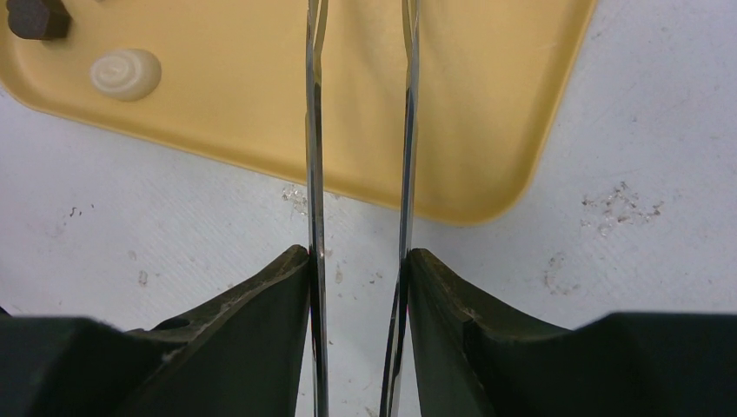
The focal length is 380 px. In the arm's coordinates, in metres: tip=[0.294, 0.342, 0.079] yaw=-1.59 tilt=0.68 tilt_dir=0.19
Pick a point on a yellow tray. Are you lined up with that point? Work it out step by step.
Yellow tray: at (221, 112)
Where the gripper would land if lowered vertically: (379, 215)
Error right in the image ≈ -0.088 m
Error up in the image ≈ 0.057 m
Image right, in the arm's axes = (cos(yaw), sin(yaw)) = (cos(-1.59), sin(-1.59)) = (-0.019, -1.000)
Image up, in the arm's axes = (-sin(yaw), cos(yaw)) = (1.000, -0.019)
Move = error right × image right + error up × image up = -0.088 × (-0.019, -1.000) + 0.057 × (1.000, -0.019) = (0.059, 0.087) m
Target = tip + move = (0.294, 0.342) + (0.059, 0.087) = (0.353, 0.429) m
Length of the move = √(0.059² + 0.087²) = 0.105 m
Lined up (within 0.02 m)? 0.105 ≥ 0.02, so no
